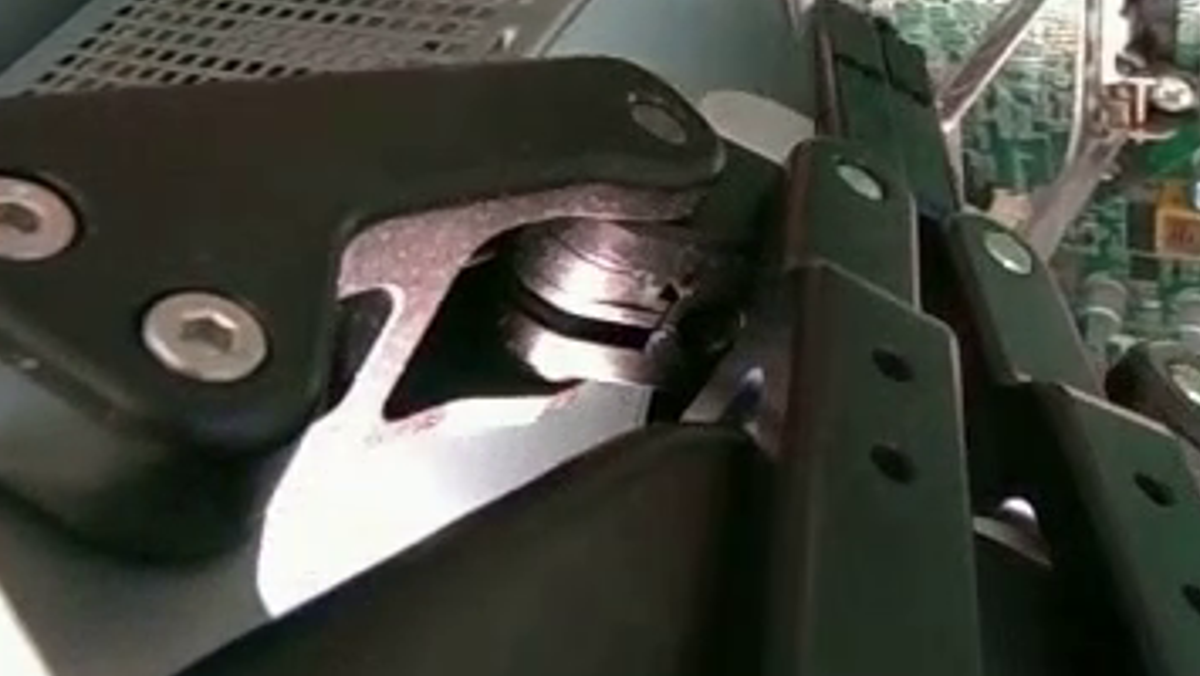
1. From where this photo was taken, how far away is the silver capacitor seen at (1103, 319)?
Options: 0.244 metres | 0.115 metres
0.244 metres
